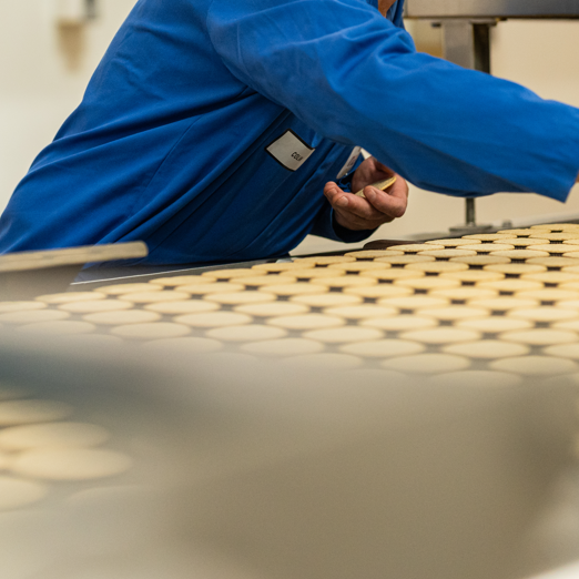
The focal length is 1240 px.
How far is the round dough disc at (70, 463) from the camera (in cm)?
59.0
